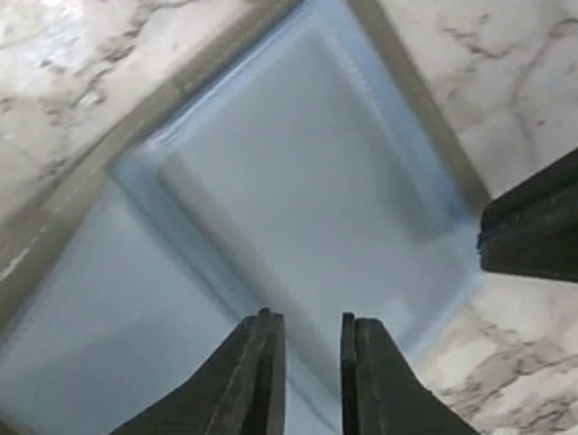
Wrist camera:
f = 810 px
In this picture, how far from the camera is the spot at (476, 401)? Round it. Write numbers in words.
Answer:
twenty-six centimetres
Can you measure the spot at (499, 405) to the spot at (29, 306)? Round it. Write numbers in words.
Answer:
sixteen centimetres
depth from camera for the spot at (429, 208)
Round it. Write numbers in words.
Answer:
twenty-two centimetres
For this image, determine the depth of the spot at (388, 275). Round it. Write numbers in words.
Answer:
twenty-one centimetres
If you measured from the camera, would the spot at (499, 405) or the spot at (226, 130) be closer?
Answer:
the spot at (226, 130)
